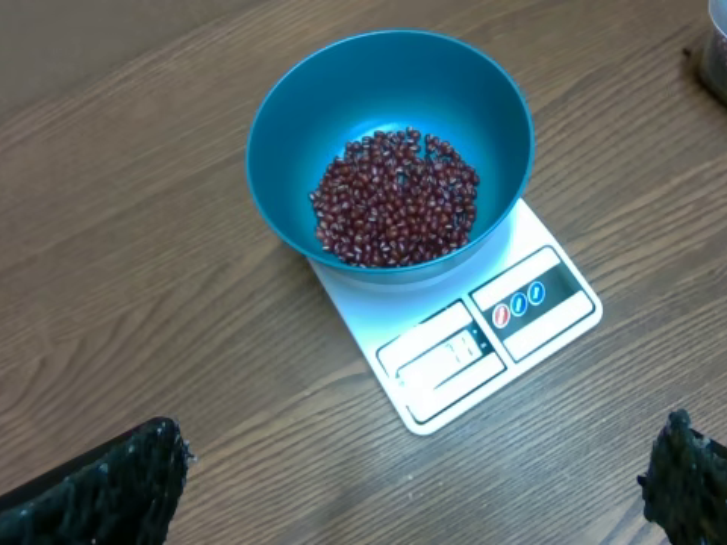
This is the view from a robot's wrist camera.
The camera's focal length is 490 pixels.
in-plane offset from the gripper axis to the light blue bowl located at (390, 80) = left 0.024 m; up 0.042 m
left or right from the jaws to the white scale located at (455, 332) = right
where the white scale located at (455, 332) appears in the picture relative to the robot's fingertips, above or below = above
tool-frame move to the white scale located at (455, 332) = right 0.020 m; down 0.105 m; forward 0.204 m
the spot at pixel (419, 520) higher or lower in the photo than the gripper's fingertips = lower
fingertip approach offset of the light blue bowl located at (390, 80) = 0.294 m
